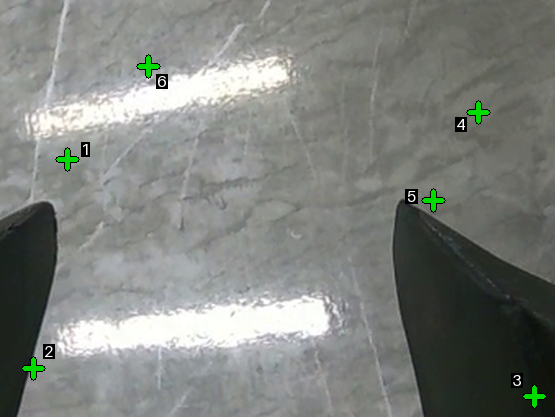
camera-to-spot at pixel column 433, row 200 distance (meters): 0.24
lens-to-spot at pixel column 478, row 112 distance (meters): 0.23
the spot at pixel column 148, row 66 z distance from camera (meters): 0.27
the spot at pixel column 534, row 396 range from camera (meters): 0.08
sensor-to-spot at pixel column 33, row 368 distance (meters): 0.30
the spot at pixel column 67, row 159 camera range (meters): 0.28
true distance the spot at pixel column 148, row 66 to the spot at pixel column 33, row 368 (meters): 0.15
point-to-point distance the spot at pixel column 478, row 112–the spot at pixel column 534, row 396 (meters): 0.17
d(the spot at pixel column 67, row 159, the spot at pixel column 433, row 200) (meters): 0.16
